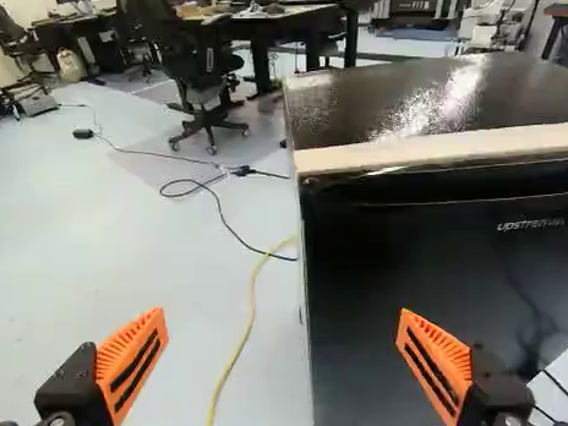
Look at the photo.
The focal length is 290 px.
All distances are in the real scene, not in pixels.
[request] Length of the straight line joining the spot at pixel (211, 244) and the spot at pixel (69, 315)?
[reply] about 0.67m
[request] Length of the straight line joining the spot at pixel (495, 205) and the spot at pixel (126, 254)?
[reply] about 1.56m
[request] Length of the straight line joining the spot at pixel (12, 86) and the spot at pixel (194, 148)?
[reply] about 3.62m
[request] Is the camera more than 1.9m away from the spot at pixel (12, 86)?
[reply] yes
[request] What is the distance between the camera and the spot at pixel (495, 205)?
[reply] about 0.29m
